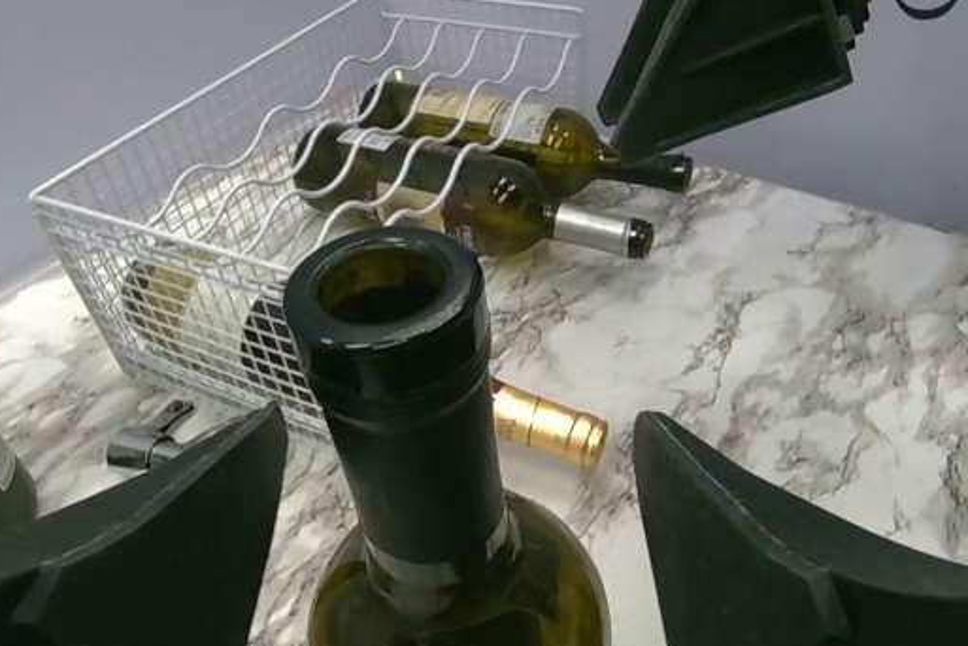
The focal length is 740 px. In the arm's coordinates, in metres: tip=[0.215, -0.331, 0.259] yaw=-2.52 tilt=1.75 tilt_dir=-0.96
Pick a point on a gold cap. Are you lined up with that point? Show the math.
Gold cap: at (529, 420)
Spot straight below the gripper: (457, 429)
Gap right in the picture ≈ 0.014 m
Gap up in the picture ≈ 0.183 m
Picture right, in the arm's axes = (cos(yaw), sin(yaw)) = (cos(-2.52), sin(-2.52)) = (-0.813, -0.582)
Picture up, in the arm's axes = (-sin(yaw), cos(yaw)) = (0.582, -0.813)
Move = gap right * picture right + gap up * picture up = 0.014 * (-0.813, -0.582) + 0.183 * (0.582, -0.813) = (0.095, -0.157) m
New position = tip + move = (0.215, -0.331) + (0.095, -0.157) = (0.310, -0.488) m
Length of the move = sqrt(0.095^2 + (-0.157)^2) = 0.184 m
Lined up (within 0.02 m)? 0.184 >= 0.02, so no
